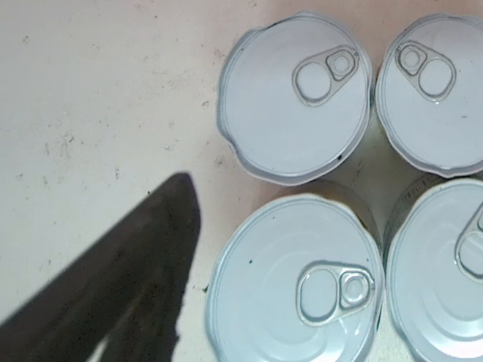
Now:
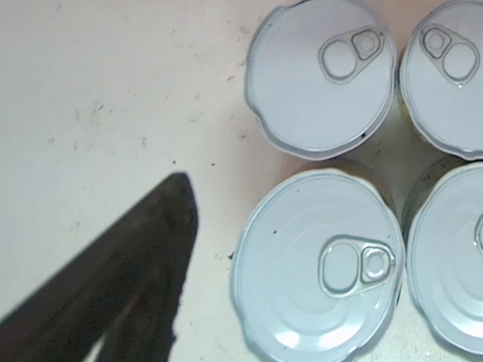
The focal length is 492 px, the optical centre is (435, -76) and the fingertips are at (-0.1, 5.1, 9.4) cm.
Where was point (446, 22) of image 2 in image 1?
[421, 38]
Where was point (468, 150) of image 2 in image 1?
[446, 167]
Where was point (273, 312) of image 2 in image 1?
[250, 345]
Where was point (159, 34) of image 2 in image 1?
[131, 61]
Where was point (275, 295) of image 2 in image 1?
[252, 327]
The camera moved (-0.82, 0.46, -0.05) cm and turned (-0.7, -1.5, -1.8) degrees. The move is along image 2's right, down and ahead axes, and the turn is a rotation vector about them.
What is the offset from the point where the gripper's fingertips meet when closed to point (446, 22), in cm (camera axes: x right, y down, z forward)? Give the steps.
Same point in image 1: (421, 38)
Lens distortion: small
With the camera's turn undone = (421, 38) rotated by (0.7, 1.5, 1.8) degrees = (430, 31)
Parallax in x = 430 - 446 = -16 px
Pixels from centre = 430 - 435 = -5 px
Depth = (focal length × move right - pixels from centre × move ahead) / parallax = (492 × (-0.82) - (-5) × (-0.05)) / (-16) = (-403.44 - 0.25) / (-16) = -403.69 / (-16) = 25.2 cm
Right of the camera ≈ 0.5 cm
Down from the camera ≈ 4.7 cm
Offset = (right, down, depth) - fingertips = (0.5, 4.7, 25.2) - (-0.1, 5.1, 9.4) = (0.6, -0.4, 15.8) cm
Would the fingertips close on that exact spot? no
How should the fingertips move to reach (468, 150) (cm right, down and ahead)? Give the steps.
Same point in image 1: (446, 167)
Lens distortion: small
With the camera's turn undone = (446, 167) rotated by (0.7, 1.5, 1.8) degrees = (451, 160)
Parallax in x = 451 - 468 = -17 px
Pixels from centre = 451 - 435 = 16 px
Depth = (focal length × move right - pixels from centre × move ahead) / parallax = (492 × (-0.82) - 16 × (-0.05)) / (-17) = (-403.44 - (-0.8)) / (-17) = -402.64 / (-17) = 23.7 cm
Right of the camera ≈ 1.6 cm
Down from the camera ≈ 10.1 cm
Offset = (right, down, depth) - fingertips = (1.6, 10.1, 23.7) - (-0.1, 5.1, 9.4) = (1.7, 5.0, 14.3) cm
Would the fingertips close on that exact spot? no
